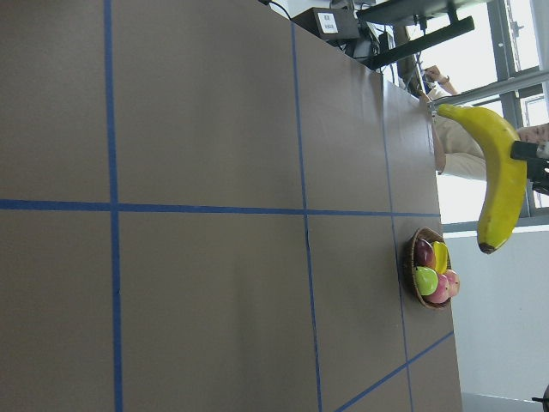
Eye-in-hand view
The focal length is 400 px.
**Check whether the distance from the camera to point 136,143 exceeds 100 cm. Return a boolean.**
false

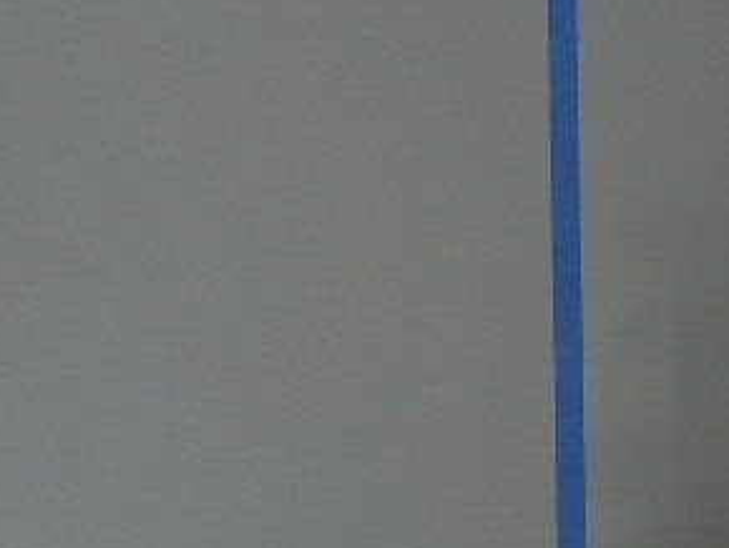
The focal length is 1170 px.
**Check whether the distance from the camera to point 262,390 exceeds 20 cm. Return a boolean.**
true

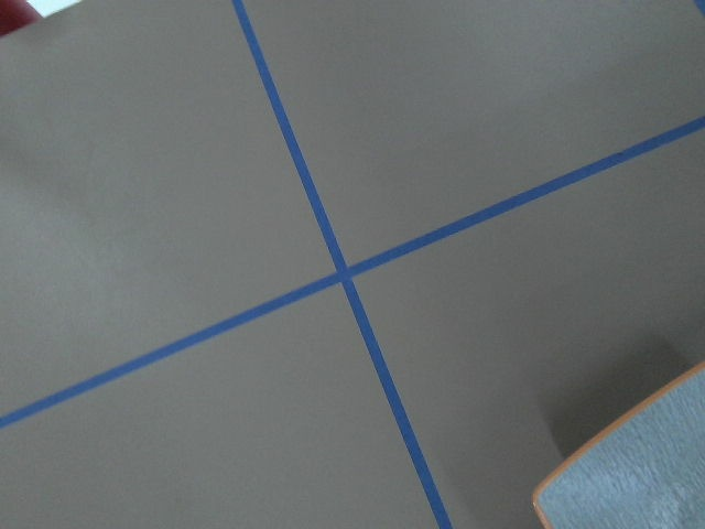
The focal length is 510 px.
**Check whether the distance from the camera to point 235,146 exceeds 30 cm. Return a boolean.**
true

